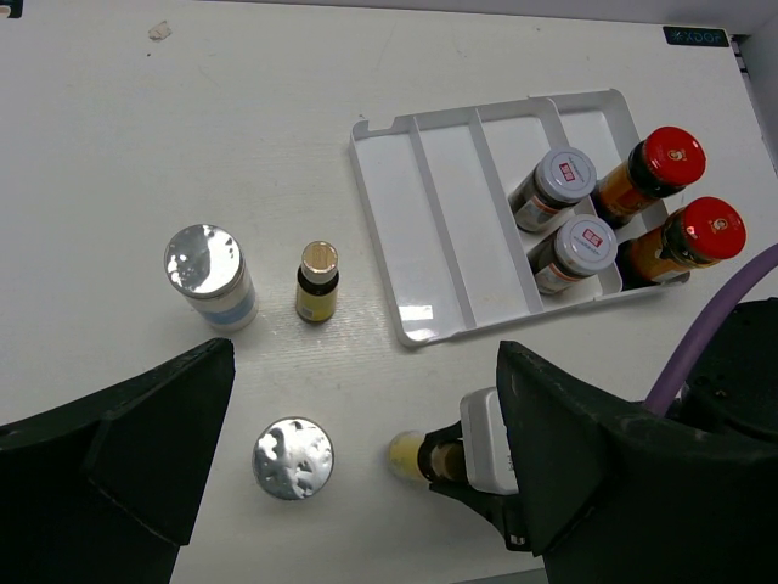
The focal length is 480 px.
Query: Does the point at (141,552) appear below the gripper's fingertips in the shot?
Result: Yep
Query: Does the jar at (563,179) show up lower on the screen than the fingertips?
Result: Nope
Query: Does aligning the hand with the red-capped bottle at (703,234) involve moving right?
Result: Yep
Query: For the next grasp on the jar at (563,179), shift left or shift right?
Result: Right
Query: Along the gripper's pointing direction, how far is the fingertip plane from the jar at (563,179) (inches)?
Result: 12.9 inches
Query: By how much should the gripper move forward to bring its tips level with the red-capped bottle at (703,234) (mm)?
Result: 256 millimetres
